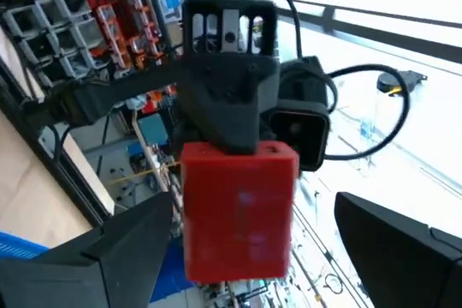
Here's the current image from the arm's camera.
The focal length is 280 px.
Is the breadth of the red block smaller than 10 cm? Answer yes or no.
Yes.
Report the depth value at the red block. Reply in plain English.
I'd say 11.7 cm.
